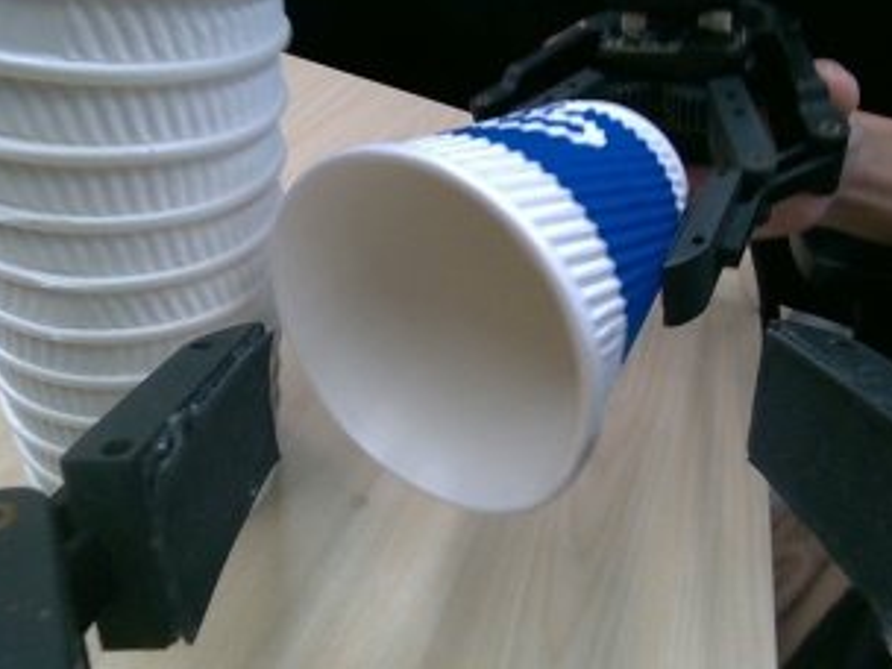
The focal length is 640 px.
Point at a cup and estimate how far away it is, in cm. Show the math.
Pixel: (470, 245)
Opposite edges: (288, 199), (628, 343)
Apparent size = sqrt((628 - 288)**2 + (343 - 199)**2) = 369 px
True size ~ 7.0 cm
Depth = focal length * true size / apparent size = 640 * 7.0 / 369 = 12.1 cm
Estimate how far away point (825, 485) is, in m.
0.073
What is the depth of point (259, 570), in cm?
20.3
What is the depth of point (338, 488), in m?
0.233
